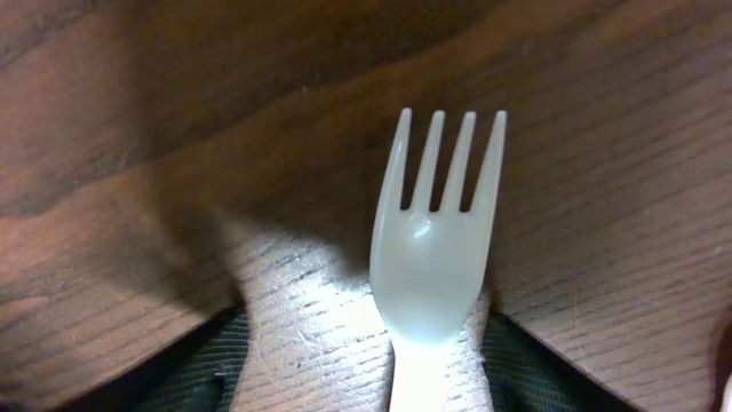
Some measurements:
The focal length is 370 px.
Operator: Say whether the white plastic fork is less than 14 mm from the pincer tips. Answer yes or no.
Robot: no
